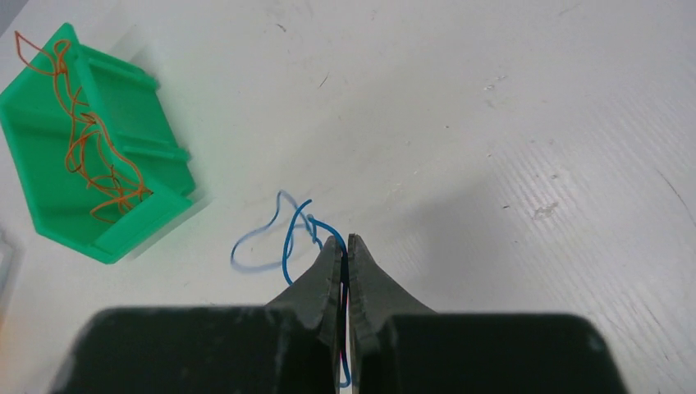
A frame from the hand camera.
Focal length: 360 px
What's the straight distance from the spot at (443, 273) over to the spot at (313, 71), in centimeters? They're about 19.7 cm apart.
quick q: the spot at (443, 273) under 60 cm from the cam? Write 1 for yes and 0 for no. 1
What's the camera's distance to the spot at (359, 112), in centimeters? That's 28.8 cm.
